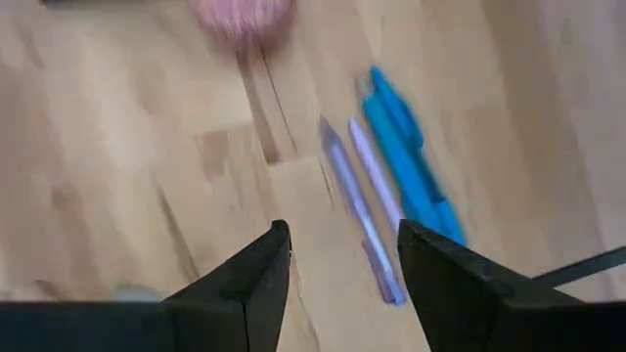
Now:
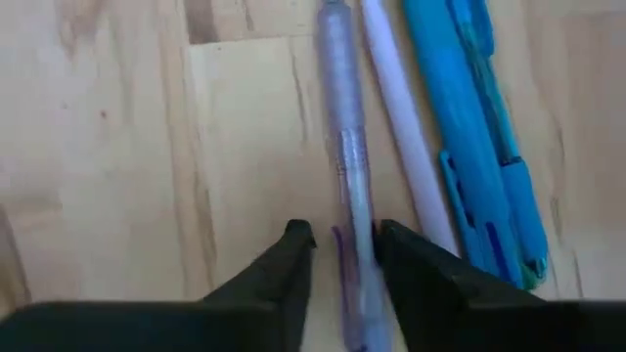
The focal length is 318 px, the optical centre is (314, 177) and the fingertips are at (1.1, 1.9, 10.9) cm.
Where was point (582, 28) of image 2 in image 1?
[470, 120]
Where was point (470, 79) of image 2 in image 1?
[413, 166]
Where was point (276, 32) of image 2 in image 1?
[310, 153]
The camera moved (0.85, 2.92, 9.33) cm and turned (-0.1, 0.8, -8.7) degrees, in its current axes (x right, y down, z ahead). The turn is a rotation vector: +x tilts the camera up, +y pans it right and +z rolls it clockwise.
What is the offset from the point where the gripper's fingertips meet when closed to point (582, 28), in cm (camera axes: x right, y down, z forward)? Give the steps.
Same point in image 1: (470, 120)
Lens distortion: small
Without the rotation = (470, 120) rotated by (0.1, -0.8, 8.7) degrees = (471, 144)
Shift in y = 144 - 28 = 116 px
Pixels from centre = 144 - 177 = -33 px
Depth = (focal length * move down - pixels from centre * move ahead) / shift = (318 * 2.92 - (-33) * 9.33) / 116 = (928.56 - (-307.89)) / 116 = 1236.45 / 116 = 10.7 cm
Right of the camera = (x - centre x) * depth / focal length = (582 - 314) * 10.7 / 318 = 9.0 cm
Down from the camera = (y - centre y) * depth / focal length = (28 - 177) * 10.7 / 318 = -5.0 cm
From the fingertips = (right, down, depth) - fingertips = (9.0, -5.0, 10.7) - (1.1, 1.9, 10.9) = (7.9, -6.9, -0.2) cm
Is that point where the fingertips would close? no
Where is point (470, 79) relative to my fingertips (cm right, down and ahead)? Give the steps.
Same point in image 1: (413, 166)
Lens distortion: small
Without the rotation = (413, 166) rotated by (0.1, -0.8, 8.7) degrees = (409, 180)
Shift in y = 180 - 79 = 101 px
Pixels from centre = 180 - 177 = 3 px
Depth = (focal length * move down - pixels from centre * move ahead) / shift = (318 * 2.92 - 3 * 9.33) / 101 = (928.56 - 27.99) / 101 = 900.57 / 101 = 8.9 cm
Right of the camera = (x - centre x) * depth / focal length = (470 - 314) * 8.9 / 318 = 4.4 cm
Down from the camera = (y - centre y) * depth / focal length = (79 - 177) * 8.9 / 318 = -2.7 cm
From the fingertips = (right, down, depth) - fingertips = (4.4, -2.7, 8.9) - (1.1, 1.9, 10.9) = (3.3, -4.6, -2.0) cm
Is that point where the fingertips would close? no
